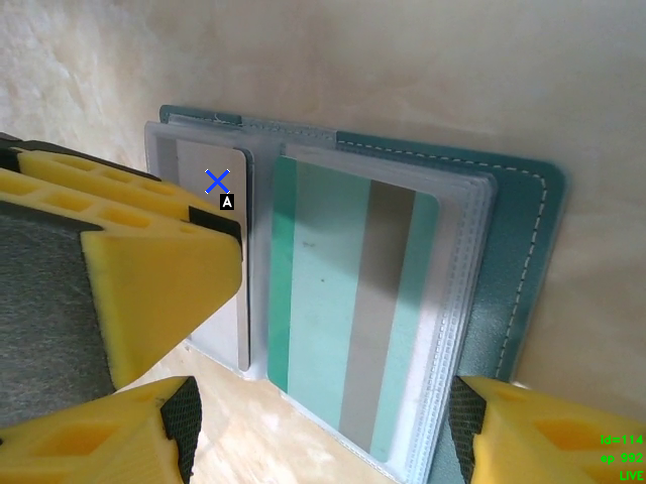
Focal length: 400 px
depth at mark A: 13.4cm
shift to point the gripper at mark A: 3.6cm left; 3.4cm up
